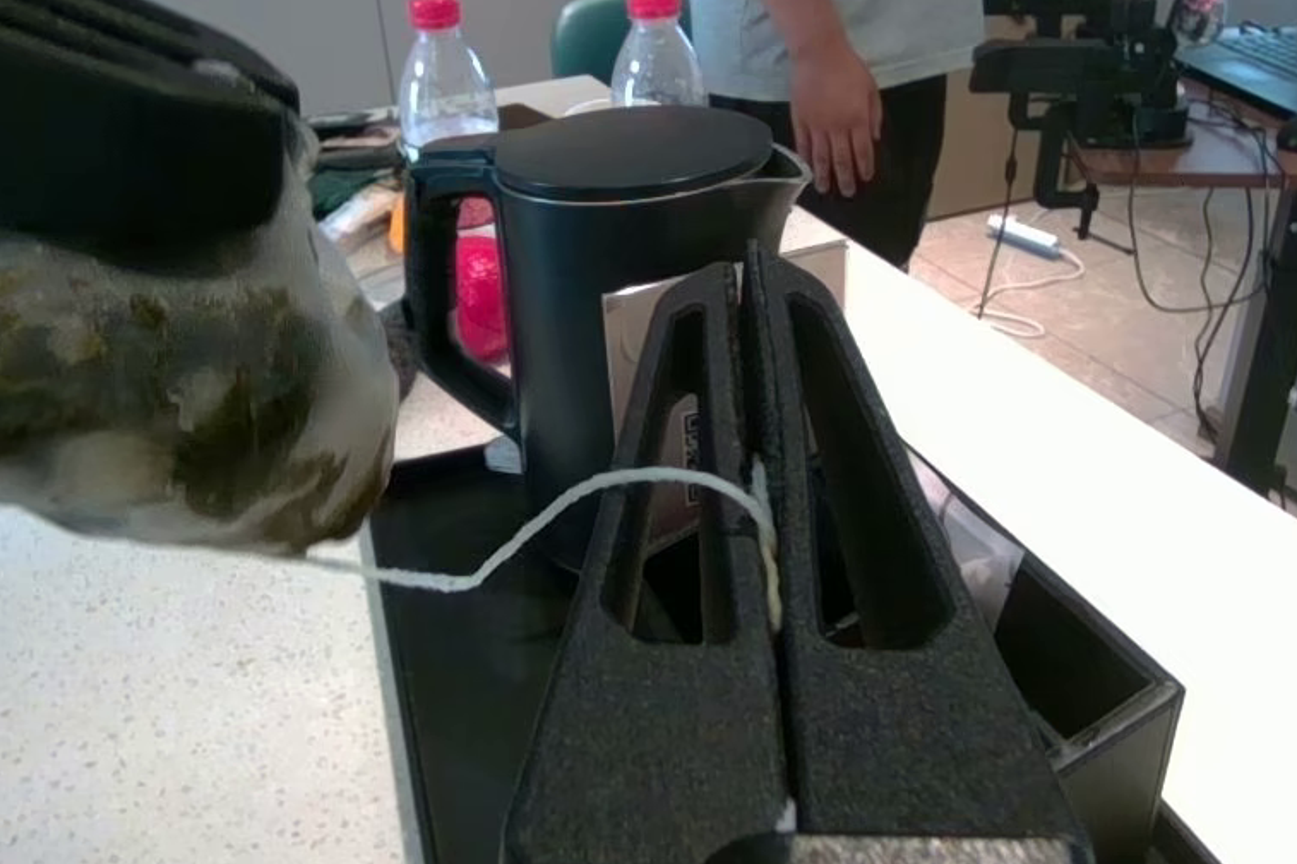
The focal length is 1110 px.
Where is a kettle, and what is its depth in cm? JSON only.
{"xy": [636, 191], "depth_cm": 42.3}
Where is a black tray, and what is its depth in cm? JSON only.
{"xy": [468, 640], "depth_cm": 48.0}
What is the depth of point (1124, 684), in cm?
32.8
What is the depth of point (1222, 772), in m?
0.395
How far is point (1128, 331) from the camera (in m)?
2.308
